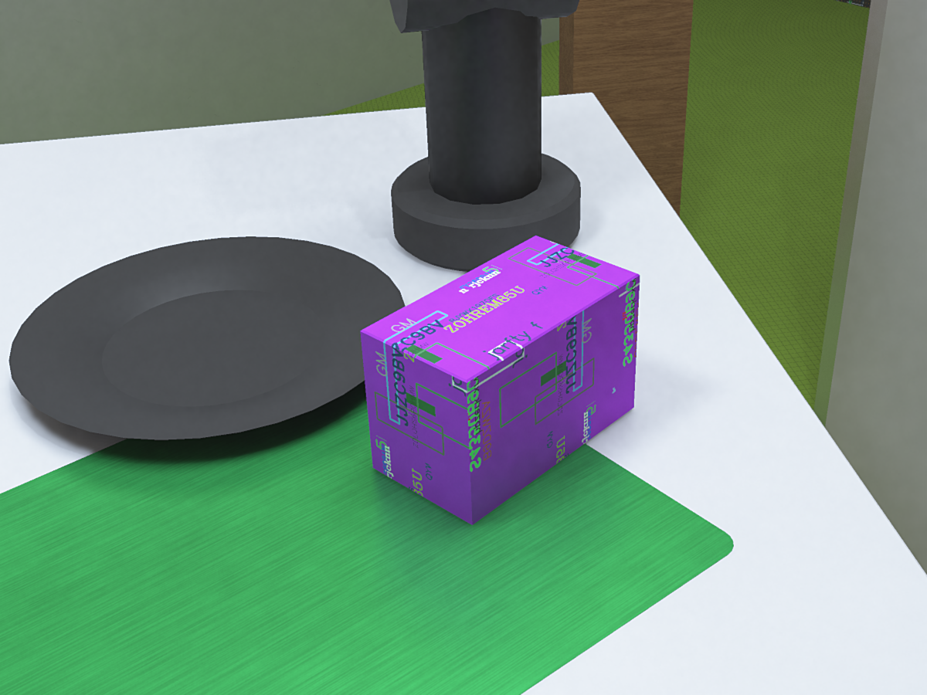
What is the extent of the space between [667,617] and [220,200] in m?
0.479

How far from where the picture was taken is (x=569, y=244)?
0.765 metres

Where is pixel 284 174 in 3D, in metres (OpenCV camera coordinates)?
(-0.127, -0.123, 0.881)

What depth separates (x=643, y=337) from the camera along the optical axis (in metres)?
0.678

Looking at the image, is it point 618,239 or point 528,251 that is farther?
point 618,239

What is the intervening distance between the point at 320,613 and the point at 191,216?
0.398 metres

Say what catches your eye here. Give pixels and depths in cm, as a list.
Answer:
- plate (202,337): 68.4 cm

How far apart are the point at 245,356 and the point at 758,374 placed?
0.272 metres

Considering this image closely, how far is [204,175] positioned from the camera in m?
0.884

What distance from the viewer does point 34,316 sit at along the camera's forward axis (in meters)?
0.686

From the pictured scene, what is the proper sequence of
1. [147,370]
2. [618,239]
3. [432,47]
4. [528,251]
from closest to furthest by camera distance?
[528,251] → [147,370] → [432,47] → [618,239]

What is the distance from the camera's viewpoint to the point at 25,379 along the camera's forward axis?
63.2 centimetres

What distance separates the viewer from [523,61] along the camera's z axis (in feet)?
2.325

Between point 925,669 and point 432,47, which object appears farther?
point 432,47

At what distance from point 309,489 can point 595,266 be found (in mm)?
170

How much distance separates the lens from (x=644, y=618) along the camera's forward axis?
1.627 ft

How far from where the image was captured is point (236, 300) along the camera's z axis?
2.359ft

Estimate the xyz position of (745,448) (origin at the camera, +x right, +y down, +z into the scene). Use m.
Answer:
(0.134, 0.048, 0.589)
